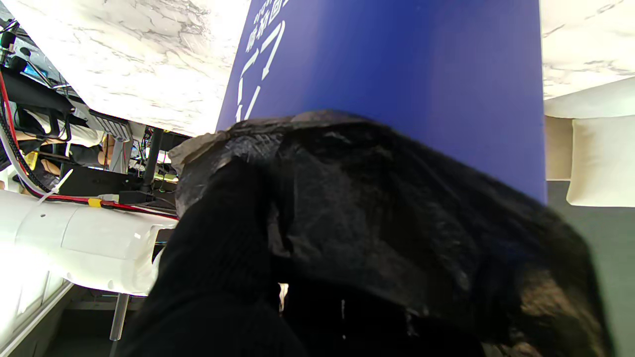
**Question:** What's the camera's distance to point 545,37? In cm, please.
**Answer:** 27.8 centimetres

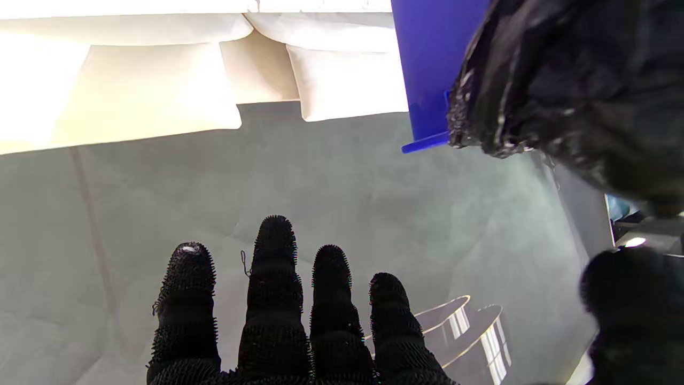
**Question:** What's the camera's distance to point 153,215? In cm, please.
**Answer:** 42.6 centimetres

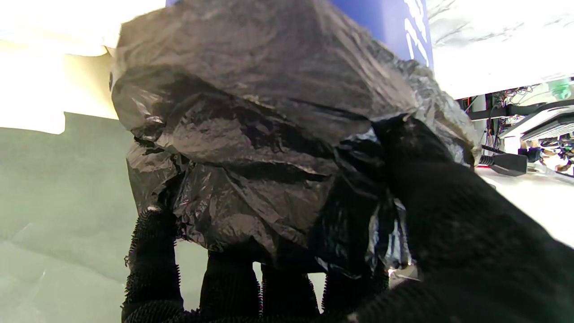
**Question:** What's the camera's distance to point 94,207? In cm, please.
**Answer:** 45.2 centimetres

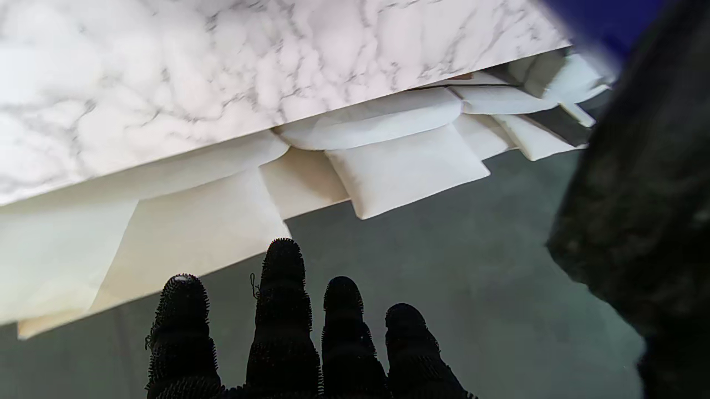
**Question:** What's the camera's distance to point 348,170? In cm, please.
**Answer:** 54.6 centimetres

